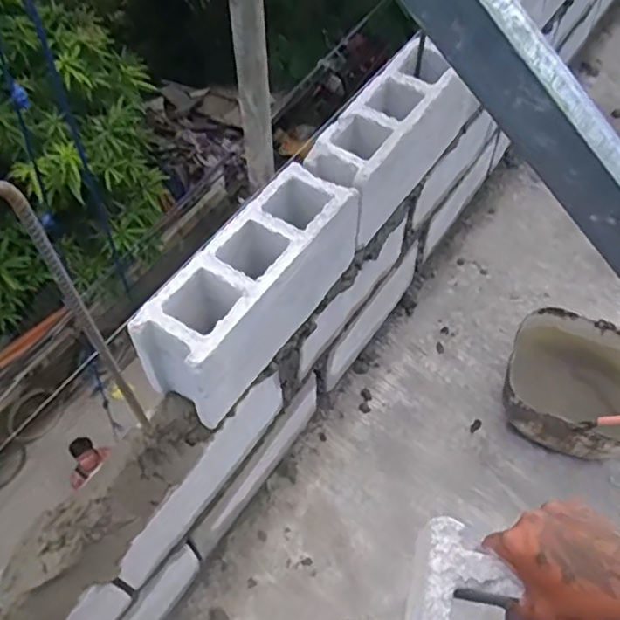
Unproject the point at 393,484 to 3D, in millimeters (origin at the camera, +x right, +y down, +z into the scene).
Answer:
(179, 373, 1309)

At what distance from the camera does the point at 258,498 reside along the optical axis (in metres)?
1.294

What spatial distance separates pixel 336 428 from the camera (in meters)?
1.373

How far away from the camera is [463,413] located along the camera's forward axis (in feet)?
4.581

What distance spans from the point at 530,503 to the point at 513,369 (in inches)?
10.99

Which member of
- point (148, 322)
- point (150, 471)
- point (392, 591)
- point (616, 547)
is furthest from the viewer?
point (392, 591)

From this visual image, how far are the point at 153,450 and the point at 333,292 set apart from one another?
1.297 feet

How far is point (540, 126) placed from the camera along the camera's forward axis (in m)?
0.660

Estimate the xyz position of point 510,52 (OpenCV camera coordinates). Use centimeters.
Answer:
(20.4, -26.2, 62.1)

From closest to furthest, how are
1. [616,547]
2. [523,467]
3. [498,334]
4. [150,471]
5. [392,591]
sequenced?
1. [616,547]
2. [150,471]
3. [392,591]
4. [523,467]
5. [498,334]

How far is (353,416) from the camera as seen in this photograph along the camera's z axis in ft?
4.559

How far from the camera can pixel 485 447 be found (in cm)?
134.9

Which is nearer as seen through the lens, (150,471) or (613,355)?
(150,471)

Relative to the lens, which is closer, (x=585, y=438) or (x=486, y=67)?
(x=486, y=67)

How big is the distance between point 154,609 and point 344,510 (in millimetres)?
413

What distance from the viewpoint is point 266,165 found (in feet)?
3.487

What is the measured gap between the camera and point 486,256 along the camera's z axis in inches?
64.30

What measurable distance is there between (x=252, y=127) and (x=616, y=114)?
153.5 centimetres

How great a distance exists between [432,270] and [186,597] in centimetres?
96.5

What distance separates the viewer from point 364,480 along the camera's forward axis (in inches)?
51.56

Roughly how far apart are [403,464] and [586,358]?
467mm

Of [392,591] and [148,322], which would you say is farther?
[392,591]

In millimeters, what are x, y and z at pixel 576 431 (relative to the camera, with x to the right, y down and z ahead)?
(532, 243, 1218)
